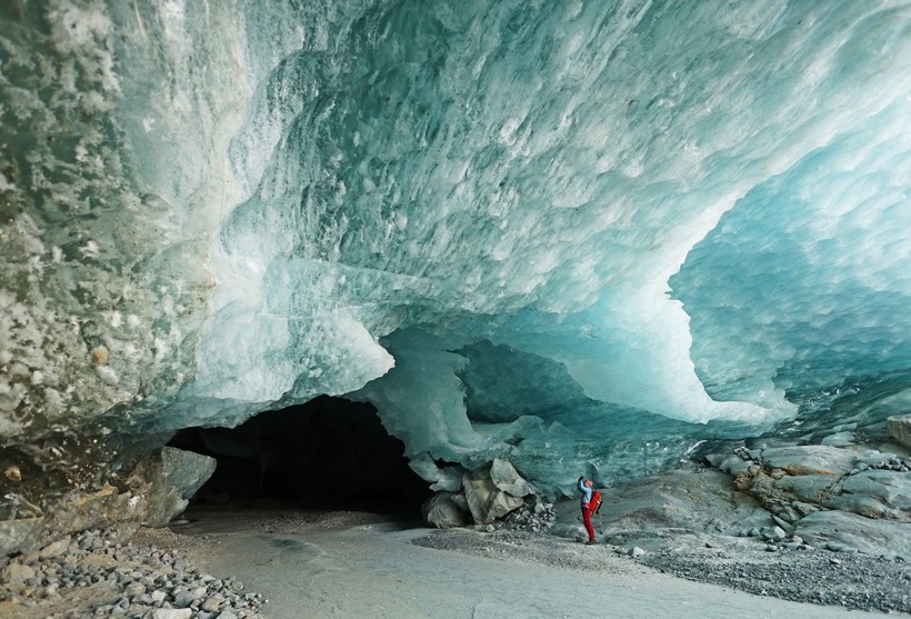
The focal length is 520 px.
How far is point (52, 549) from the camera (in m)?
4.967
